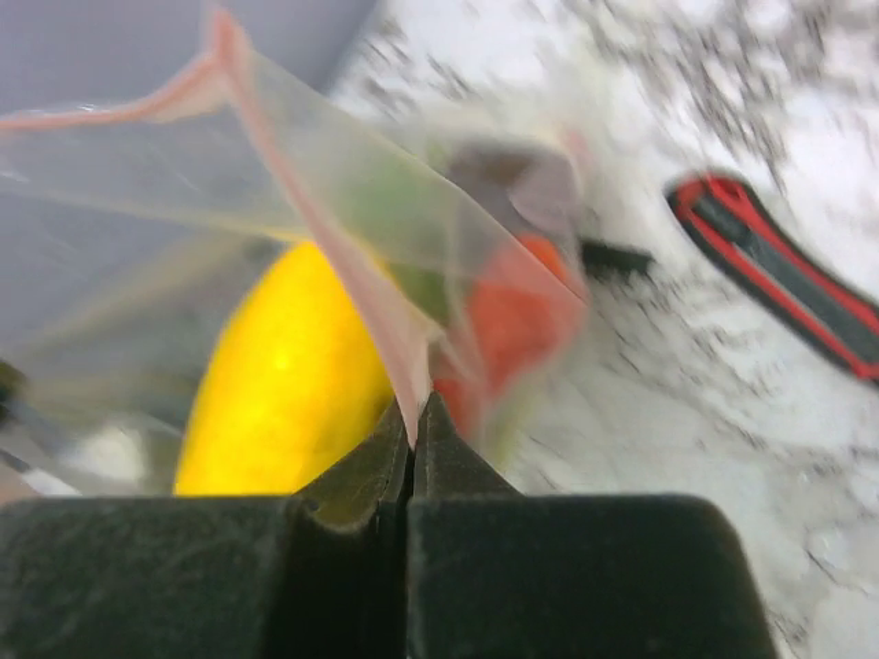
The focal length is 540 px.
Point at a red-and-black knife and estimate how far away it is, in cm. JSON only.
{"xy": [718, 209], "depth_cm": 29.9}
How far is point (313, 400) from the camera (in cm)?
16.1
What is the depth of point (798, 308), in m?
0.275
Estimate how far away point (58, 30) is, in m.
0.410
